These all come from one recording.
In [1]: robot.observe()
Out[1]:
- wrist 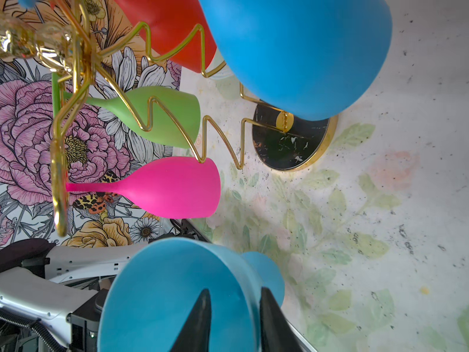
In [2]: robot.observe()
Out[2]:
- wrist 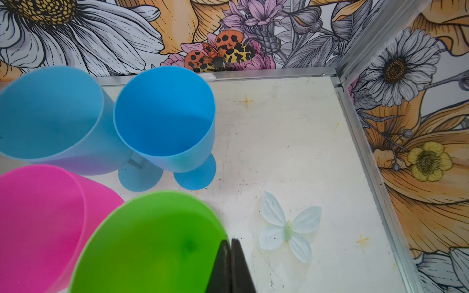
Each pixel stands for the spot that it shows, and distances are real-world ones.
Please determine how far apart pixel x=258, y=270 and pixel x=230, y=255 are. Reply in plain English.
My estimate is 8.2 in.
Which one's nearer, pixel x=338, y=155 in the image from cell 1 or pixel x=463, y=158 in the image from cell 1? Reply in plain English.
Pixel x=463, y=158 in the image from cell 1 sits closer.
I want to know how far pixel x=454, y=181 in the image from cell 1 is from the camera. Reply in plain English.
Estimated at 7.9 in.
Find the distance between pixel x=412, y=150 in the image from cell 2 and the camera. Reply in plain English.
Estimated at 11.7 in.
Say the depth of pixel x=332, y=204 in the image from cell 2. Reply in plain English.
Somewhere near 11.2 in.
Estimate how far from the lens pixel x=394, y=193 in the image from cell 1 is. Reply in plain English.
9.3 in from the camera.
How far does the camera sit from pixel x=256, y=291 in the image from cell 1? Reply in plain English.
About 3.5 in from the camera.
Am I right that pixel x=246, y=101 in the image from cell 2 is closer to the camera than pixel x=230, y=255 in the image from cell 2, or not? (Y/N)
N
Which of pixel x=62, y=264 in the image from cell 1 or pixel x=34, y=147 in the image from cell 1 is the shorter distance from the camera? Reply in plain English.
Should be pixel x=62, y=264 in the image from cell 1.
